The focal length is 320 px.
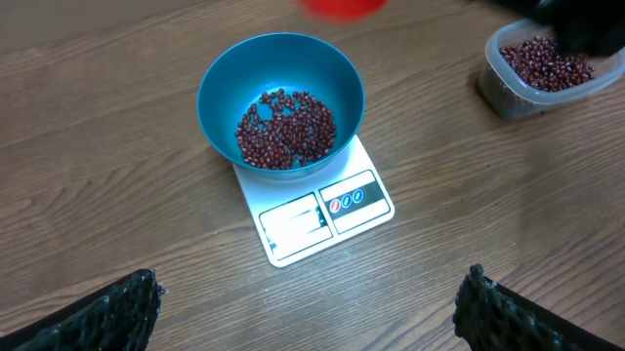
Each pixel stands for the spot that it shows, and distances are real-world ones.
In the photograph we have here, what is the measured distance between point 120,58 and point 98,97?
0.233 feet

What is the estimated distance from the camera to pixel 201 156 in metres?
0.40

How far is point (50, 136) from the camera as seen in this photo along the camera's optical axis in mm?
413

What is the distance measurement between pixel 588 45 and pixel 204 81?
302 mm

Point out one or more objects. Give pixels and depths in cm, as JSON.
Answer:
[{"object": "tub", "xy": [503, 97], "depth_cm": 39.7}, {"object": "scale", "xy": [283, 229], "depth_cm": 34.8}, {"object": "bowl", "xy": [220, 93], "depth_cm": 34.4}, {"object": "table", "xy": [116, 127], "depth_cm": 41.8}]

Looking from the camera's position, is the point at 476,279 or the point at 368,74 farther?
the point at 368,74

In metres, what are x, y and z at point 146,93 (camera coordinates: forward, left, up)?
(0.441, 0.234, 0.117)

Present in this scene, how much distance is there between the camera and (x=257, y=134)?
0.36 metres

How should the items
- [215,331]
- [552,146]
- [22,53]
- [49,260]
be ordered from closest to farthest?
[215,331] < [49,260] < [552,146] < [22,53]

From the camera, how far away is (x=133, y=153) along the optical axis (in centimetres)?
40.3

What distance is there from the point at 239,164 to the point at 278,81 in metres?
0.15

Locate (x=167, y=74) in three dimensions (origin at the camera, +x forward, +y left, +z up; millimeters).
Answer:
(453, 211, 147)

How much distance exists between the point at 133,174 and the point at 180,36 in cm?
23.0

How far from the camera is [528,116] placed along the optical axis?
0.43 metres

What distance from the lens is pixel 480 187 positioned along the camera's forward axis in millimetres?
389

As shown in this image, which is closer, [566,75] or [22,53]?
[566,75]

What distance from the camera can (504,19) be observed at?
0.50 m

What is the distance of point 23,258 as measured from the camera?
13.82 inches
